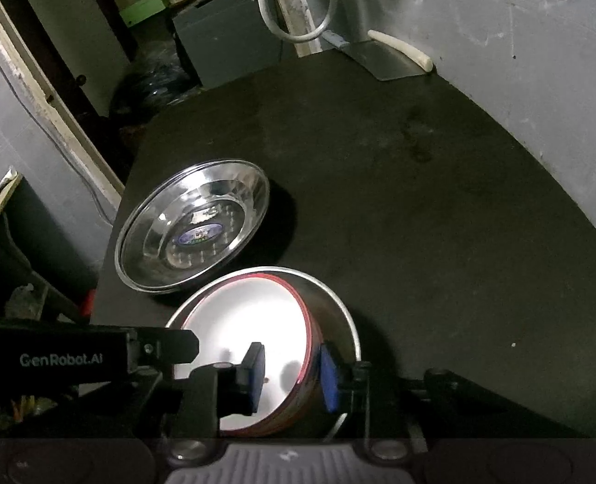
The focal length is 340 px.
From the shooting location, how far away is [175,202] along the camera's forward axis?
0.35 m

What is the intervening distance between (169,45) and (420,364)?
2047 mm

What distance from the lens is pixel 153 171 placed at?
0.46 m

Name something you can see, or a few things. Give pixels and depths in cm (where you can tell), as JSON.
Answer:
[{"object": "white handle", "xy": [334, 39], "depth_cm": 57.3}, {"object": "red-rimmed white bowl", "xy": [249, 317], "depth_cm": 18.4}, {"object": "white hose", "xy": [300, 17], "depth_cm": 74.3}, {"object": "black table", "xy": [424, 201], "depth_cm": 28.1}, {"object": "steel bowl", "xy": [341, 312]}]

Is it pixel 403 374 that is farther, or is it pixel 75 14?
pixel 75 14

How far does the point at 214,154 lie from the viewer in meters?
0.43

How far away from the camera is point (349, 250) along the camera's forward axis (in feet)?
0.89

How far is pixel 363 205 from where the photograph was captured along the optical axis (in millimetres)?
299

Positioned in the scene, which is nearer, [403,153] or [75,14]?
[403,153]

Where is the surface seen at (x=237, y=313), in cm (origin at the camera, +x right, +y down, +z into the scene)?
(-3.4, 4.0, 18.7)

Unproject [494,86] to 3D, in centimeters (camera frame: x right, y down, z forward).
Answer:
(22.0, -17.8, 31.0)

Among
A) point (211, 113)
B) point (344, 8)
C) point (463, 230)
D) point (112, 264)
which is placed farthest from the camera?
point (344, 8)

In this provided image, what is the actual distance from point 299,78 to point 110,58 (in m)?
1.78

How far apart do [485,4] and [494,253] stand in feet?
0.85

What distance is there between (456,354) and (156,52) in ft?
6.78

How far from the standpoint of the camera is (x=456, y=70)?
0.38 m

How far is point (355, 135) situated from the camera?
370mm

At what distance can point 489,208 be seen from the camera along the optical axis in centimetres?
25.7
